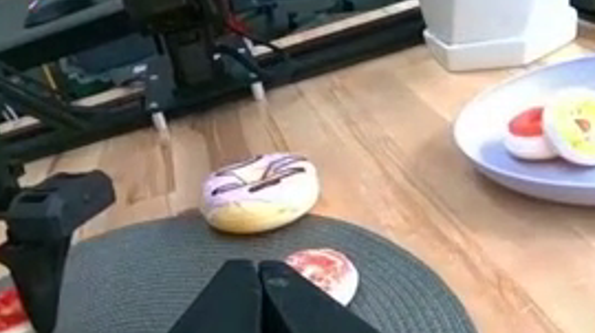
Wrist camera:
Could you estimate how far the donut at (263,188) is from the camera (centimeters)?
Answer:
47.2cm
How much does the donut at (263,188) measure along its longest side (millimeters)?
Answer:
79mm
